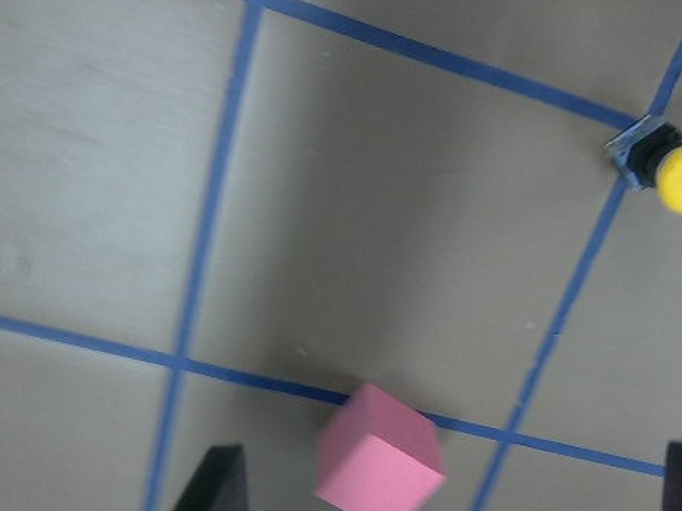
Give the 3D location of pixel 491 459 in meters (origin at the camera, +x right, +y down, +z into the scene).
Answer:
(0.112, 0.153, 0.508)

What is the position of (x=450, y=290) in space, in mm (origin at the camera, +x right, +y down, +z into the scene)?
(73, 23, 454)

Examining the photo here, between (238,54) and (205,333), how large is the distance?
181 mm

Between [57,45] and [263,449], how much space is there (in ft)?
0.958

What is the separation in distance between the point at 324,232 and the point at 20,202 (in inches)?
7.14

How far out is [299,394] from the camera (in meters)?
0.486

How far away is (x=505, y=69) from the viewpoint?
15.72 inches

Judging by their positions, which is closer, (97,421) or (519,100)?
(519,100)

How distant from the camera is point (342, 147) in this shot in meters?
0.419

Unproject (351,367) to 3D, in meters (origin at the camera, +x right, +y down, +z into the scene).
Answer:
(0.007, 0.077, 0.477)

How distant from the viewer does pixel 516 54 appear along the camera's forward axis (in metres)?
0.396

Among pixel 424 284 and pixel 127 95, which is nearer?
pixel 127 95

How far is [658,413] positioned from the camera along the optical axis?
49.2 centimetres

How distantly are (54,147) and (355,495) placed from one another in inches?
11.07

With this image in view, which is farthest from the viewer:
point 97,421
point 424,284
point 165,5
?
point 97,421

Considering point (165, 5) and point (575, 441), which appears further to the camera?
point (575, 441)

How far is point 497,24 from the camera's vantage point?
0.390 meters

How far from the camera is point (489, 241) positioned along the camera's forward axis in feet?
1.447

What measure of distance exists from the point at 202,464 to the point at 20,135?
34.3cm

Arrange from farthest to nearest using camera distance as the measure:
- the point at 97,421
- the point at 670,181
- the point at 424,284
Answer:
the point at 97,421 > the point at 424,284 > the point at 670,181

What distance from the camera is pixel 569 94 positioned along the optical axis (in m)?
0.404

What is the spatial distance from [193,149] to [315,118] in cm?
7.4

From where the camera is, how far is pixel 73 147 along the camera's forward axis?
0.421 m
